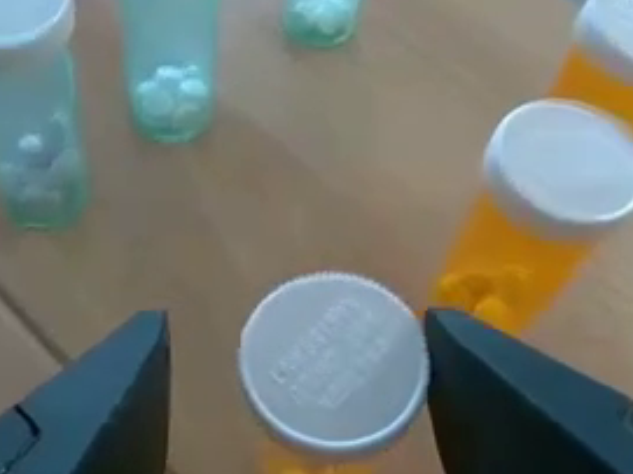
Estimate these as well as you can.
### Where along the depth axis is the spot at pixel <468, 430>, counting from the camera?
A. 5.6cm B. 3.3cm C. 9.4cm D. 1.9cm
C.

### Looking at this photo, what's the depth of the spot at pixel <152, 17>?
A. 76.8cm B. 7.8cm C. 16.7cm D. 35.8cm
C.

### Please tell me the depth of the spot at pixel <262, 281> as seen from the camera.
A. 12.5cm B. 18.0cm
B.

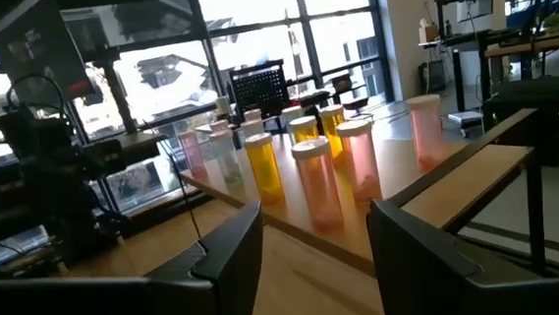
### Where along the depth axis is the spot at pixel <143, 77>, counting from the camera?
A. 244.1cm B. 532.2cm C. 360.4cm
C.

### Looking at this photo, what's the depth of the spot at pixel <526, 116>?
A. 23.7cm B. 5.8cm C. 11.7cm D. 2.9cm
A.

### Please tell me the depth of the spot at pixel <6, 268> as seen from the camera.
A. 139.1cm B. 63.6cm
B.

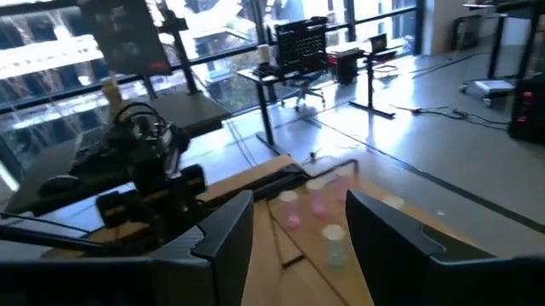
### Where along the depth axis is the spot at pixel <355, 84>, counting from the camera?
A. 885.7cm B. 413.4cm
B.

### Looking at this photo, what's the depth of the spot at pixel <501, 222>?
A. 157.7cm B. 76.0cm
A.

### Please tell me the depth of the spot at pixel <362, 37> as seen from the camera.
A. 252.3cm B. 446.9cm C. 791.4cm
B.

